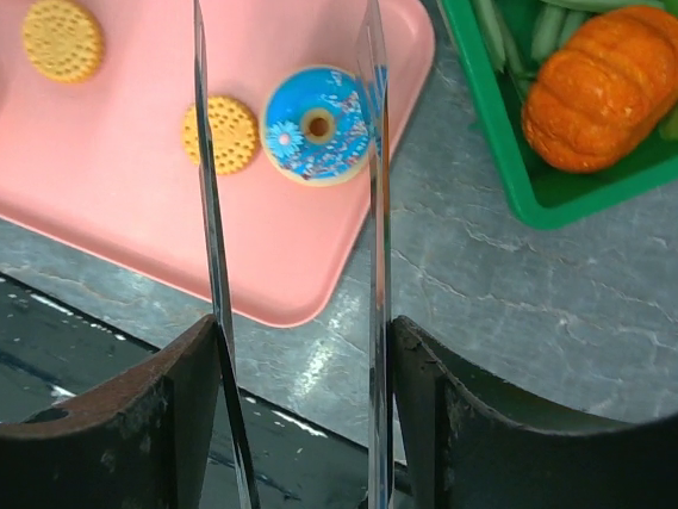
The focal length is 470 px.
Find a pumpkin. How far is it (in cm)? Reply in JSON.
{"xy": [603, 91], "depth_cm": 20.5}
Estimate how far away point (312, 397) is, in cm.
34.5
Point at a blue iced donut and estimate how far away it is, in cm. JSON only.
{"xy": [315, 137], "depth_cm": 26.4}
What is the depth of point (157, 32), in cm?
28.4
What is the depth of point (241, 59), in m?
0.285
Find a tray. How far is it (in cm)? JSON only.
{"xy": [84, 165], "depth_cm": 30.9}
